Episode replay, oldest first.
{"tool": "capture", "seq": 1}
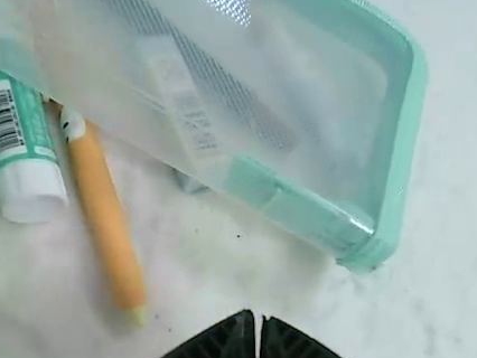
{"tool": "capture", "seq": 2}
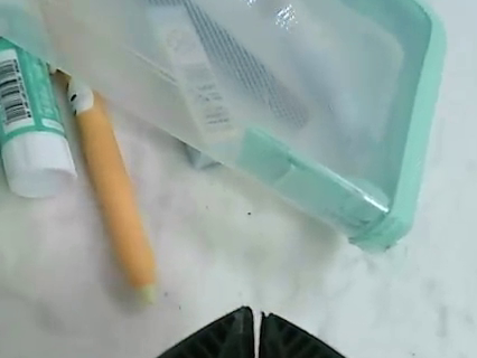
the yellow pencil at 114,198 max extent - 76 millimetres
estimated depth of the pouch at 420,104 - 186 millimetres
